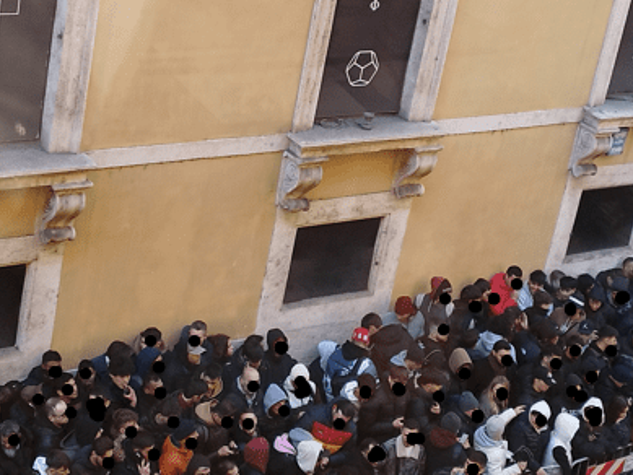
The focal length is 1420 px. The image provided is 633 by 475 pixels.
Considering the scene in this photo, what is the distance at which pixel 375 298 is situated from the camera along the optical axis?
1534 centimetres

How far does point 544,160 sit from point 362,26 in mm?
3156

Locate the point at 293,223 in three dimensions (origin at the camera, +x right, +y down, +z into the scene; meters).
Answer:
(-0.23, -0.14, 14.17)

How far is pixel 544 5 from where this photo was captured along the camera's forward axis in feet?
49.1

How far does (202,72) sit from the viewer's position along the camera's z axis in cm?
1274

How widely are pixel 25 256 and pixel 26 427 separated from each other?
1535 millimetres

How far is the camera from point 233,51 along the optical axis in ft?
42.3

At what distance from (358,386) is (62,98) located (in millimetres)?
3734

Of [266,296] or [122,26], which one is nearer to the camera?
[122,26]

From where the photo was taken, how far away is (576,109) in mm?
15825

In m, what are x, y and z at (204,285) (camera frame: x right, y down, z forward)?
(-1.10, 0.47, 13.88)

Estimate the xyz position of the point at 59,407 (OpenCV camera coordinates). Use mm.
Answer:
(-2148, 1421, 11798)

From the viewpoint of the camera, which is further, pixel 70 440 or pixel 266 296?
pixel 266 296

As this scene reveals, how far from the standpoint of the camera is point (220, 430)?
12013 mm

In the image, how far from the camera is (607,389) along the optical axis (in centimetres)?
1385

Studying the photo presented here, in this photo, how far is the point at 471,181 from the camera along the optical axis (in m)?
15.4

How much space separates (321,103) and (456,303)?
2741mm

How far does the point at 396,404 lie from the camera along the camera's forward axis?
42.6 feet

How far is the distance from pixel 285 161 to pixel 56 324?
2.69 metres

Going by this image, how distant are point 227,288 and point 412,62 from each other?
2959 millimetres

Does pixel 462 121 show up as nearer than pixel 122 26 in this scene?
No
